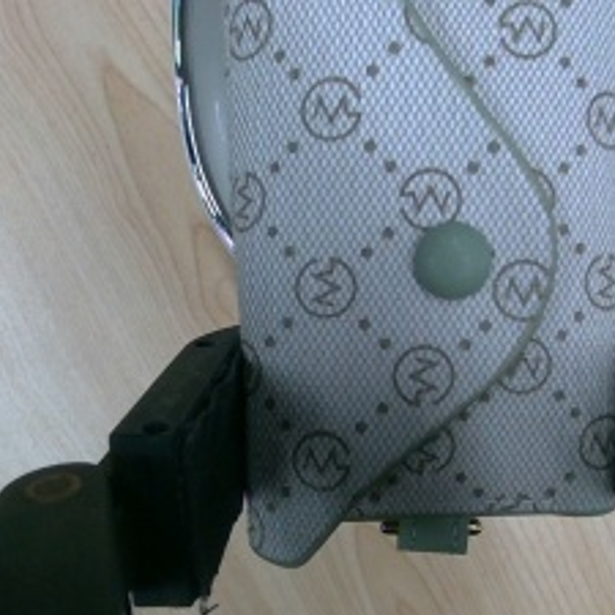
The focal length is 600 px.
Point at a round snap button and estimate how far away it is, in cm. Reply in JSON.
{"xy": [425, 258], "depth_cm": 8.0}
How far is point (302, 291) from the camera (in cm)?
8.2
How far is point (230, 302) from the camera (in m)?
0.207
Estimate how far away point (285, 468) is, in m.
0.086
